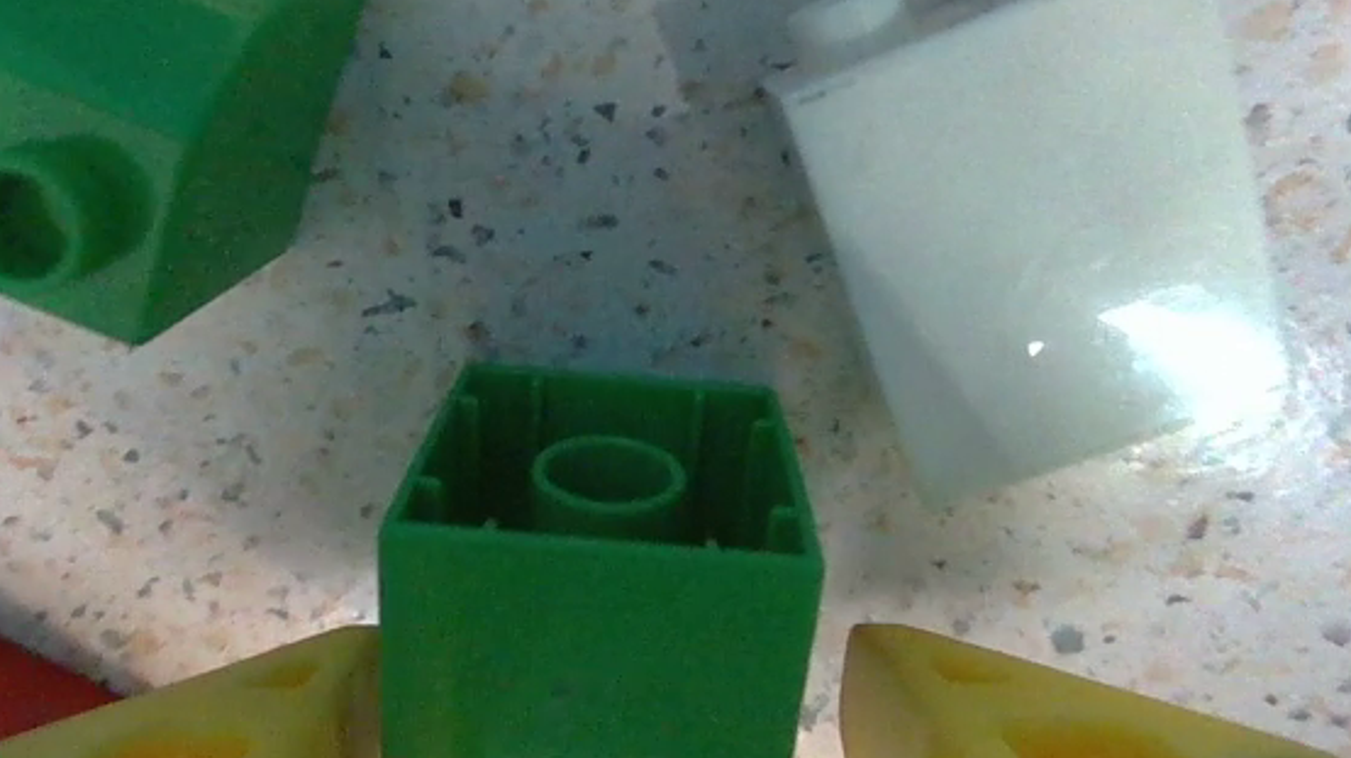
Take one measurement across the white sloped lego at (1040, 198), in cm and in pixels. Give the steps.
Actual size ~ 3.1 cm
Edge pixels: (832, 245), (1248, 153)
Size in pixels = sqrt((1248 - 832)**2 + (245 - 153)**2) = 426 px
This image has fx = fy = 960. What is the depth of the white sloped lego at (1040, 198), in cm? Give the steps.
Depth = focal length * actual size / size in pixels = 960 * 3.1 / 426 = 7.0 cm
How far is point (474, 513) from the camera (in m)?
0.09
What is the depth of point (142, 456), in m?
0.10
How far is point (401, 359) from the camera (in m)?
0.10
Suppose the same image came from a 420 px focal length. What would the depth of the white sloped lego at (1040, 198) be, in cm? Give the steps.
Depth = focal length * actual size / size in pixels = 420 * 3.1 / 426 = 3.1 cm
